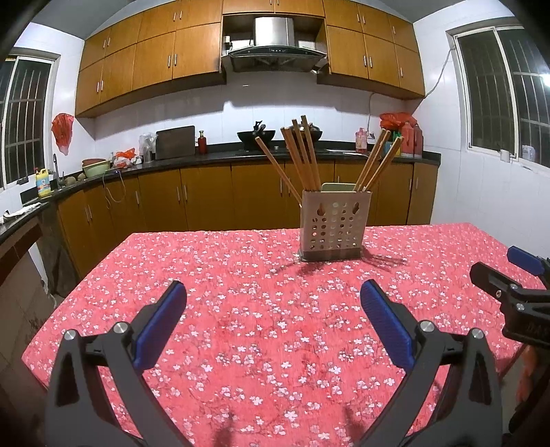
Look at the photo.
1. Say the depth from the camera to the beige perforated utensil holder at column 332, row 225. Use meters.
0.39 meters.
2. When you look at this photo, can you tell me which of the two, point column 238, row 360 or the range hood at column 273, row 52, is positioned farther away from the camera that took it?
The range hood at column 273, row 52.
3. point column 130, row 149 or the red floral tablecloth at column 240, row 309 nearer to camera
The red floral tablecloth at column 240, row 309.
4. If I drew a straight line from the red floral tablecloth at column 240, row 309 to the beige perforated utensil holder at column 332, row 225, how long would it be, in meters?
0.22 meters.
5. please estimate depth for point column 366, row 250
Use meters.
0.44 meters.
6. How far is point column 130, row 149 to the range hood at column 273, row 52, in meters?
1.68 meters.
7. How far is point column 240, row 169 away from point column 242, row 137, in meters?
0.34 meters.
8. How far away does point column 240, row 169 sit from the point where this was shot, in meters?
1.43 meters.
